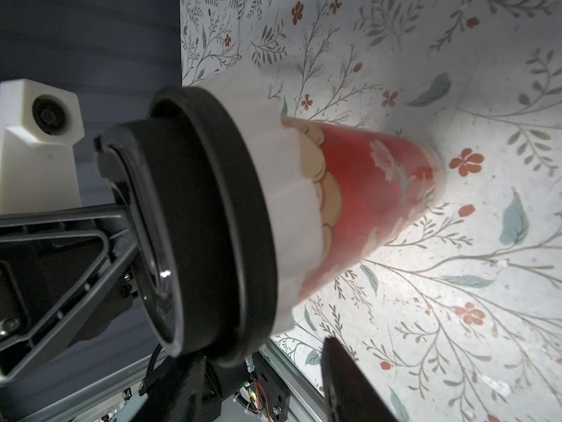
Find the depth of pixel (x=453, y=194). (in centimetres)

17.9 cm, roughly.

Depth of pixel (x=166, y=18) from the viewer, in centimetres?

About 45.0 cm.

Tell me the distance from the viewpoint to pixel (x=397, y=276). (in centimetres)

Looks like 21.8 cm.

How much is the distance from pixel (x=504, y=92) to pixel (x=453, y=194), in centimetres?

It comes to 6.1 cm.

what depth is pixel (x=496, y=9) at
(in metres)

The camera is 0.151 m from pixel (x=496, y=9).

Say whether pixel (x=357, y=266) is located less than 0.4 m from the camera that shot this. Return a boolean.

true

